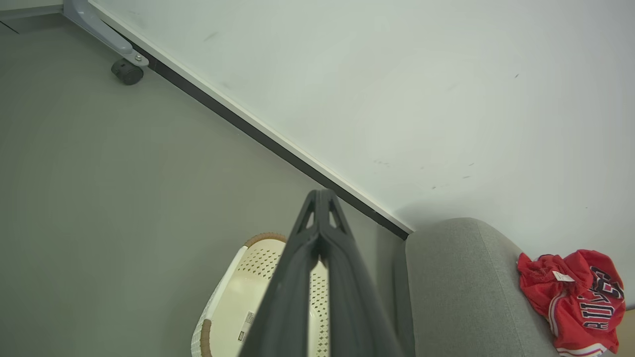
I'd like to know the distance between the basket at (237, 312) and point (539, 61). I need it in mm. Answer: Just about 845 mm.
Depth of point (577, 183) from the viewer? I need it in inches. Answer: Depth: 26.8 in.
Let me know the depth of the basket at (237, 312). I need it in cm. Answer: 48.3 cm, roughly.
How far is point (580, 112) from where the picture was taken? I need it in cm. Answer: Close to 55.5 cm.
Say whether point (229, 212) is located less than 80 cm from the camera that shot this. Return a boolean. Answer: True
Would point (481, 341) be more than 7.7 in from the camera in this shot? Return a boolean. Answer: True
